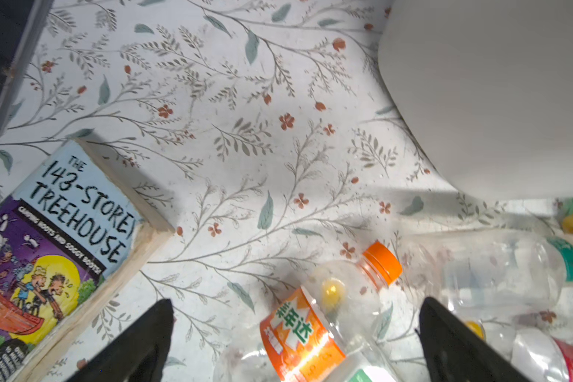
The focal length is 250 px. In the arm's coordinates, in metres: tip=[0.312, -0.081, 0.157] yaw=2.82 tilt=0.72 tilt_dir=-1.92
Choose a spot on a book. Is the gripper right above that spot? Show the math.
Book: pixel (32, 274)
Spot straight below the gripper: (288, 271)
Gap right in the picture ≈ -0.209 m
Gap up in the picture ≈ 0.003 m
Picture right, in the arm's axes = (cos(yaw), sin(yaw)) = (cos(2.82), sin(2.82)) = (-0.949, 0.316)
Picture up, in the arm's axes = (-sin(yaw), cos(yaw)) = (-0.316, -0.949)
Move = gap right × picture right + gap up × picture up = -0.209 × (-0.949, 0.316) + 0.003 × (-0.316, -0.949) = (0.197, -0.069) m
Goal = tip + move = (0.312, -0.081) + (0.197, -0.069) = (0.509, -0.150) m
Distance to move = √(0.197² + (-0.069)²) = 0.209 m
Lined up (within 0.02 m)? 0.209 ≥ 0.02, so no
